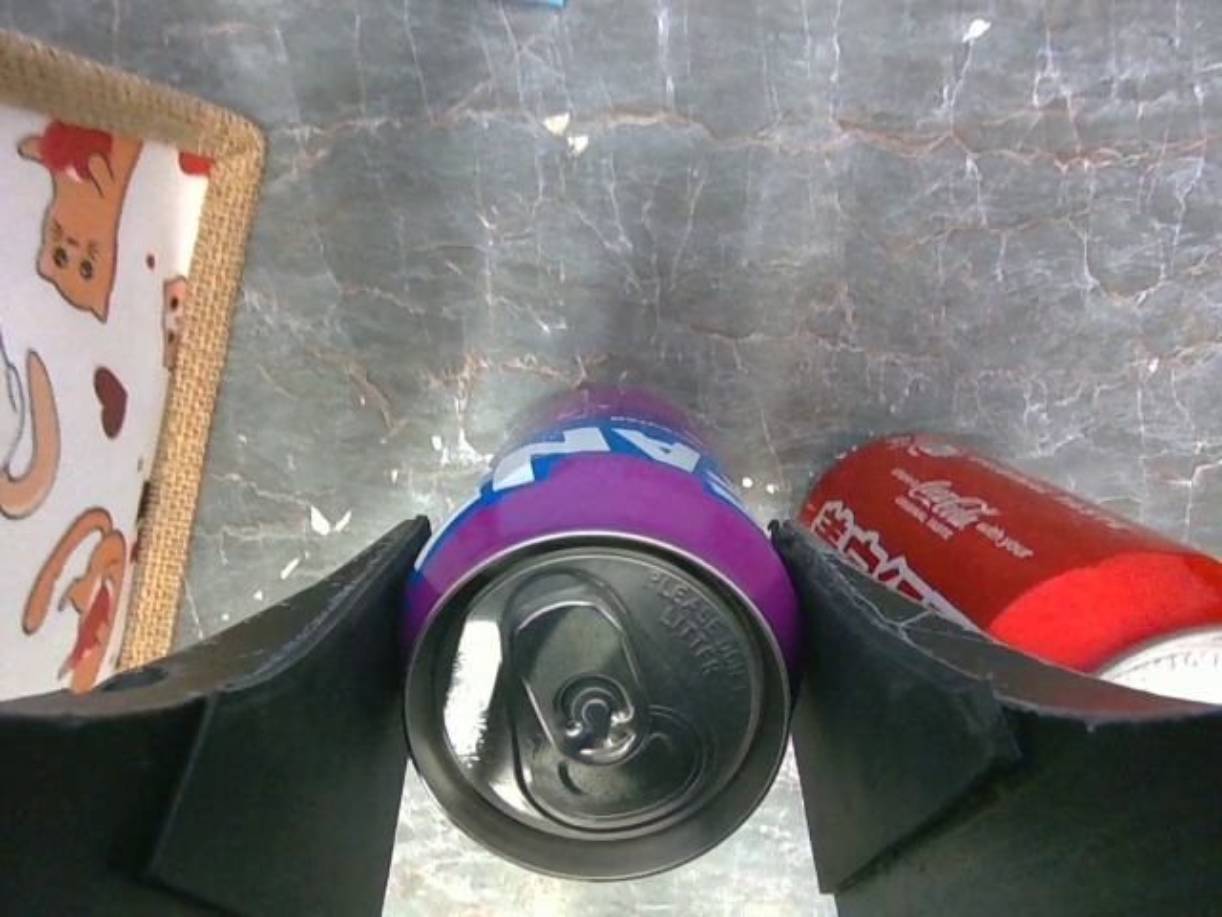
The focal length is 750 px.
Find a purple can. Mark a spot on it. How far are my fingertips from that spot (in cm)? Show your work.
Where the fingertips would meet: pixel (601, 545), depth ~ 14.9 cm
Purple can: pixel (602, 738), depth ~ 10.3 cm
Ahead = object depth - fingertip depth = 10.3 - 14.9 = -4.6 cm
Right of the fingertips ~ 0.1 cm
Down from the fingertips ~ 2.2 cm
Distance = sqrt(ahead**2 + right**2 + down**2) = sqrt((-4.6)**2 + 0.1**2 + 2.2**2) = 5.1 cm
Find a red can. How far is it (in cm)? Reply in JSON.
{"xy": [995, 562], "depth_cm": 13.2}
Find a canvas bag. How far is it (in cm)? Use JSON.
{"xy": [96, 383], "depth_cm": 15.3}
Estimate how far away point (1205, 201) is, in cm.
20.1
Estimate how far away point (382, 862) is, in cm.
10.9
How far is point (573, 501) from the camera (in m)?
0.102
